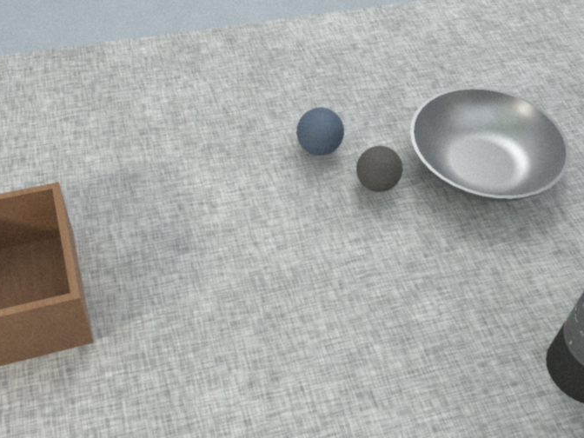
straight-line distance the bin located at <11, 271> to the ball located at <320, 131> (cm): 28
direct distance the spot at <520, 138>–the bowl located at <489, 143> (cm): 3
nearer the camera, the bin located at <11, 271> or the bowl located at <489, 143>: bin
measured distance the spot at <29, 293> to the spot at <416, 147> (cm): 34
